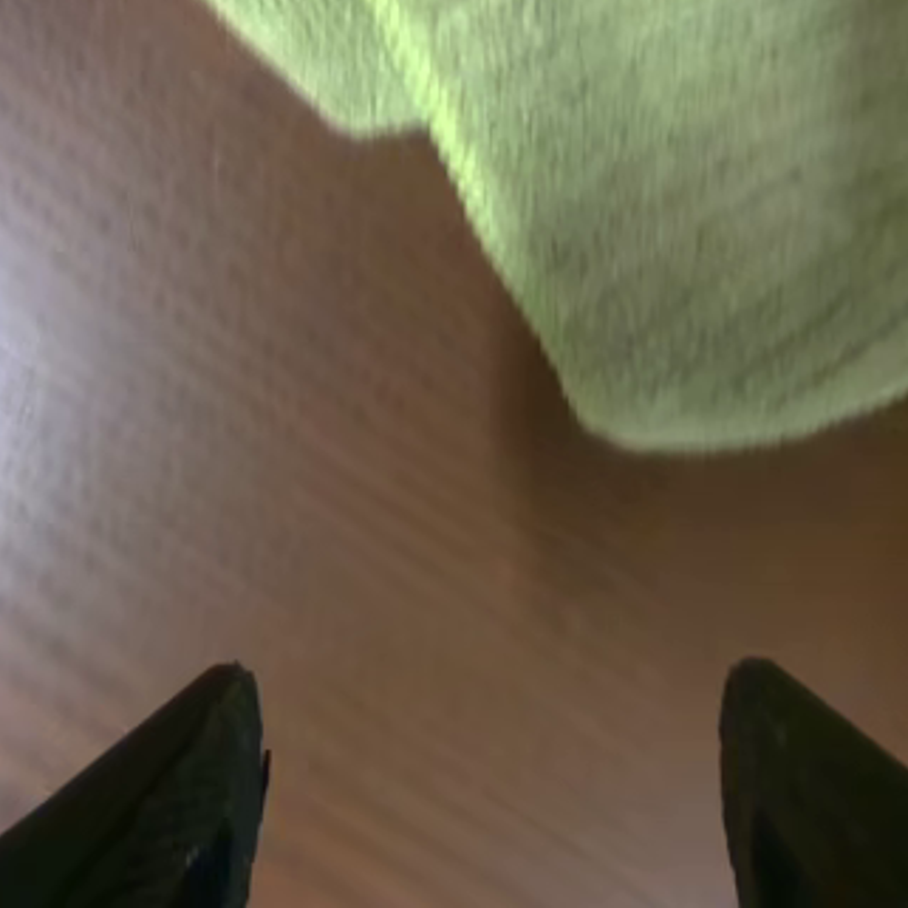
Input: Is the green cloth @ (824, 117) positioned less than 60 millimeters from the arm's fingertips? (yes/no)
Output: no
